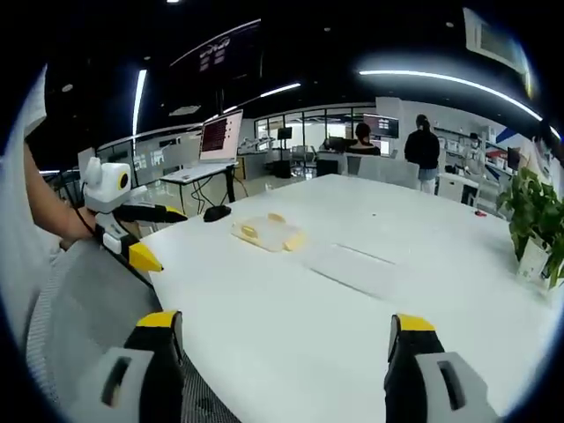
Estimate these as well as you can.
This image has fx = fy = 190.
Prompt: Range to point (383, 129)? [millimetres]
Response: Approximately 2481 millimetres.

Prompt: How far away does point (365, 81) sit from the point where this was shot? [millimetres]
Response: Point (365, 81) sits about 3190 millimetres away.

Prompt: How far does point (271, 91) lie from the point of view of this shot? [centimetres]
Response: It's 396.2 centimetres away.

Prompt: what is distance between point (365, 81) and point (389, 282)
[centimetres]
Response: Straight line: 497.3 centimetres.

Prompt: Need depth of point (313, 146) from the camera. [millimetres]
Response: About 4947 millimetres.

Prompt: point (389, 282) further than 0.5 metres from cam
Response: No

